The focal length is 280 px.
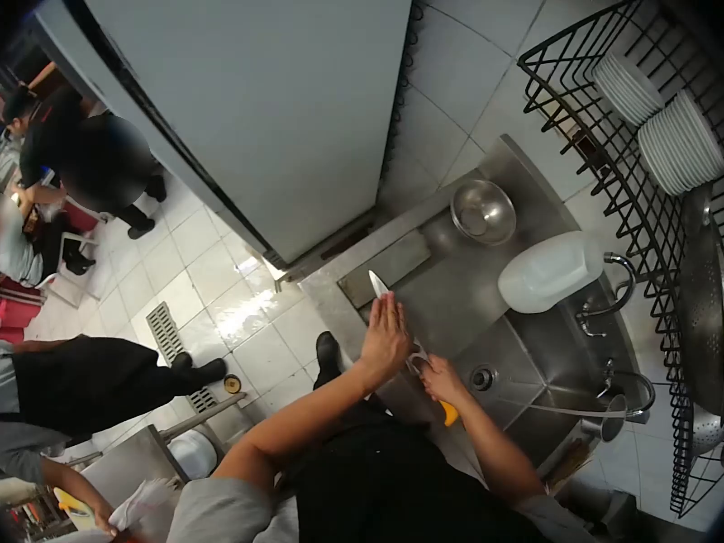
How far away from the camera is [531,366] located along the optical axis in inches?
32.54

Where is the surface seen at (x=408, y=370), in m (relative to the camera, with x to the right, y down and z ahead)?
(0.098, 0.206, 0.551)

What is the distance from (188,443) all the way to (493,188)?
115.0 cm

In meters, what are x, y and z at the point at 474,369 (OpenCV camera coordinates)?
(0.398, 0.340, 0.880)

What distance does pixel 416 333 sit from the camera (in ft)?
2.02

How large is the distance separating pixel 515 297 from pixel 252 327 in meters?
1.23

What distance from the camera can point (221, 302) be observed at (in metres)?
1.40

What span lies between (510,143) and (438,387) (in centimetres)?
57.6

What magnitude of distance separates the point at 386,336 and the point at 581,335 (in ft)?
1.95

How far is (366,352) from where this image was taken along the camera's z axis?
1.517ft

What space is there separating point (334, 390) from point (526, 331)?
2.618ft

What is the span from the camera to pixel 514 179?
1.949 feet

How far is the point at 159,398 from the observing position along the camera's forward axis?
1.04 m

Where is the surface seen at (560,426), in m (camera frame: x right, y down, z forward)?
(0.814, 0.610, 0.774)

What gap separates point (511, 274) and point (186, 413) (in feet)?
5.45

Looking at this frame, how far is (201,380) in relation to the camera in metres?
1.23

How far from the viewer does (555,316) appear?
26.39 inches

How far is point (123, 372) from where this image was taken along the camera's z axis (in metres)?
0.82
